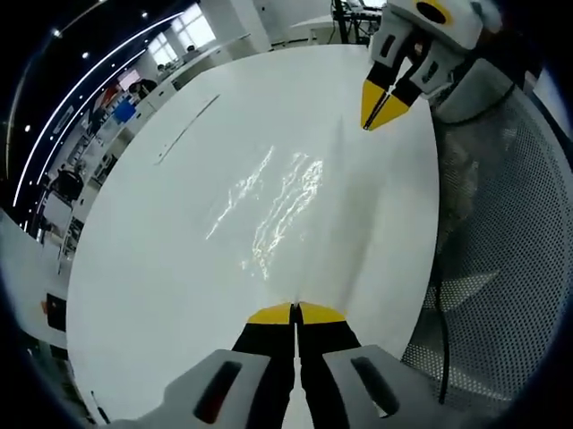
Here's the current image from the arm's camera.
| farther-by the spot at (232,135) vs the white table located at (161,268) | 9.1 cm |
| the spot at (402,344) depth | 12.8 cm |
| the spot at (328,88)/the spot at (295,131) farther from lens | the spot at (328,88) |
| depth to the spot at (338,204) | 21.7 cm |
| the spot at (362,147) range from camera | 24.6 cm |
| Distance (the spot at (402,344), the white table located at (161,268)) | 34.8 cm |
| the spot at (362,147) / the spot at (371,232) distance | 13.2 cm |
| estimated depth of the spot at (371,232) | 19.0 cm |
